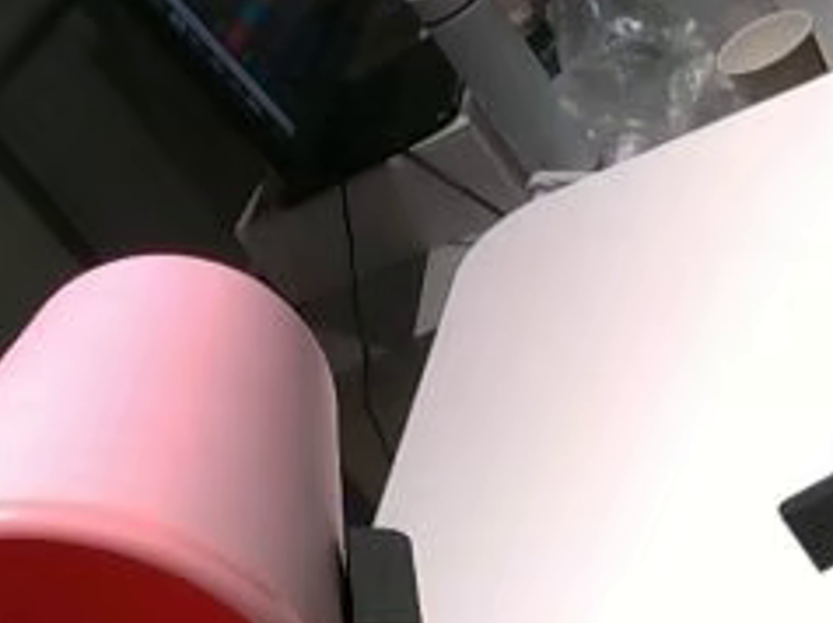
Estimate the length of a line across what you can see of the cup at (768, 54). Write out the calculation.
Actual size ≈ 6.7 cm
Edge pixels: (721, 73), (812, 38)
Apparent size = sqrt((812 - 721)^2 + (73 - 38)^2) = 97 px
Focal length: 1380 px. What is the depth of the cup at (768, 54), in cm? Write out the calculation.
Depth = focal length * actual size / apparent size = 1380 * 6.7 / 97 = 95.3 cm
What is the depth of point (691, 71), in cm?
109.3
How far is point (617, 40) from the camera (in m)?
1.149
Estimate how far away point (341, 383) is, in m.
1.214
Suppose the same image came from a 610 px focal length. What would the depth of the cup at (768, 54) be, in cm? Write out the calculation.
Depth = focal length * actual size / apparent size = 610 * 6.7 / 97 = 42.1 cm
